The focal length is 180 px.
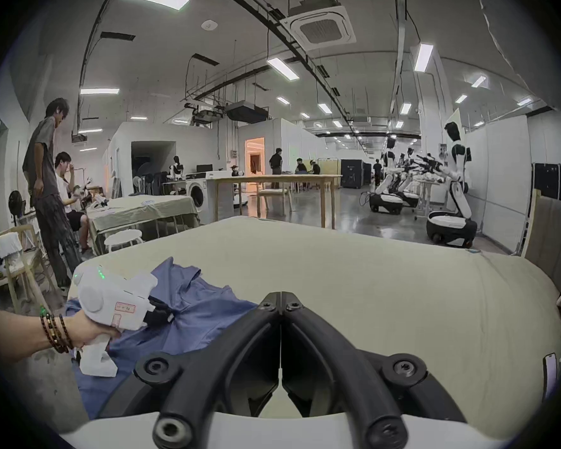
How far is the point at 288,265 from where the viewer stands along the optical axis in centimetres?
61.5

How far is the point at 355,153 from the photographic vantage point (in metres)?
7.200

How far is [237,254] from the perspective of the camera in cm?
70.5

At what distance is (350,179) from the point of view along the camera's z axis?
7434 millimetres

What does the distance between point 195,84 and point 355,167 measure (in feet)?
25.399

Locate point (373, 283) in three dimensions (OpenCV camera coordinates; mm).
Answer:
(276, 178, 472)

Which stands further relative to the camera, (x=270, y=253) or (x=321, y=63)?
(x=321, y=63)

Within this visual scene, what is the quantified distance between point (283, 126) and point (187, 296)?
7.403 metres

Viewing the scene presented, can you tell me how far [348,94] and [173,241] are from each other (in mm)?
9547

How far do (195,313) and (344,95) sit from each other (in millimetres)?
9865

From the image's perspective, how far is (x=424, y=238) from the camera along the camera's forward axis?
1875 millimetres

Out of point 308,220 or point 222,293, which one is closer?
point 222,293

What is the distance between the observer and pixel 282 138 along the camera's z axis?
6596mm

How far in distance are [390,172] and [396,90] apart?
5.222m

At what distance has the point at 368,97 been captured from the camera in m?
6.490

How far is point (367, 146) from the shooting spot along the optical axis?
7132mm

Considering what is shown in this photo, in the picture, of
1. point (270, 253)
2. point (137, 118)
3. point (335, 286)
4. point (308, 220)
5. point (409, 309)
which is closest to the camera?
point (409, 309)

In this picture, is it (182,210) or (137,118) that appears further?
(137,118)

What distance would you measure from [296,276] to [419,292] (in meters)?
0.379

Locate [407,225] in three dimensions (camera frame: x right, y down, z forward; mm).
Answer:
(2068, 30, 2459)

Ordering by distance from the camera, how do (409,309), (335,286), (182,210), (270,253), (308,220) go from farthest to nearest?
(308,220), (182,210), (270,253), (335,286), (409,309)

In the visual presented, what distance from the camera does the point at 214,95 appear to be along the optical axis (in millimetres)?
5981

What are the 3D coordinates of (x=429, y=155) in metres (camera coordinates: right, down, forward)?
(1.702, -0.770, 1.483)
